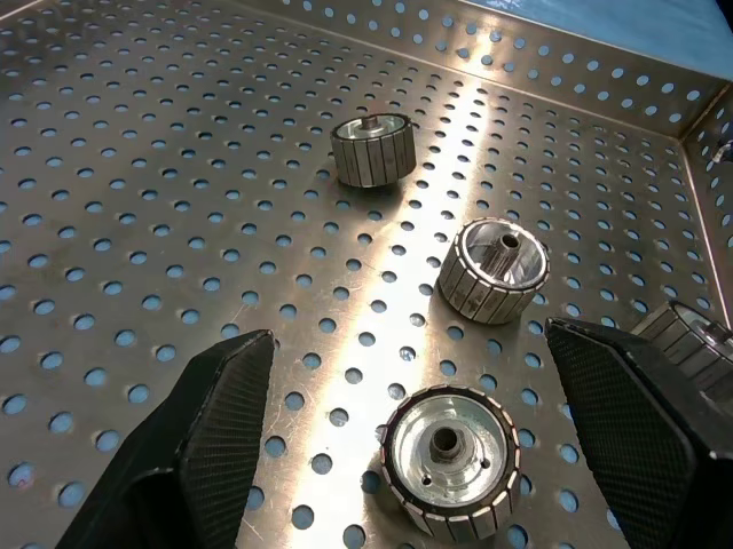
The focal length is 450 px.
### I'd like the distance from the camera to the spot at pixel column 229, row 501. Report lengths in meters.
0.075 meters.

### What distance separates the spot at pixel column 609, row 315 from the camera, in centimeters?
18.9 centimeters.

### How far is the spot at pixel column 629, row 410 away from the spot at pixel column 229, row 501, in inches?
2.7 inches.

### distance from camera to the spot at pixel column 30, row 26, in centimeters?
23.9 centimeters.

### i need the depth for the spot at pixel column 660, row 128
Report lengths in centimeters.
28.0 centimeters.

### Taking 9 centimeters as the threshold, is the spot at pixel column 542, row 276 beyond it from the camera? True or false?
True.

